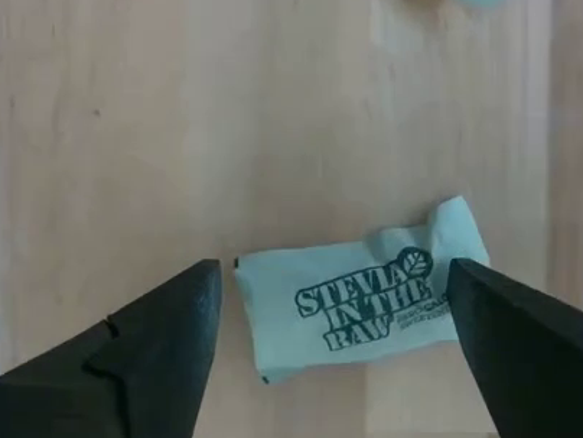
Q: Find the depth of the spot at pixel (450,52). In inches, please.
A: 4.3 inches.
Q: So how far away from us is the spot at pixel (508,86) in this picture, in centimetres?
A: 11.0 centimetres.
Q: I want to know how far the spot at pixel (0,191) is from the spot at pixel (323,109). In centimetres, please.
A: 8.1 centimetres.
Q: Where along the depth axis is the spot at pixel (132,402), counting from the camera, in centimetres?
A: 6.2 centimetres.
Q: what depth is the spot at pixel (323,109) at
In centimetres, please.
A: 11.2 centimetres.
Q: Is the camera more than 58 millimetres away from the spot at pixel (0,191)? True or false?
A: True.
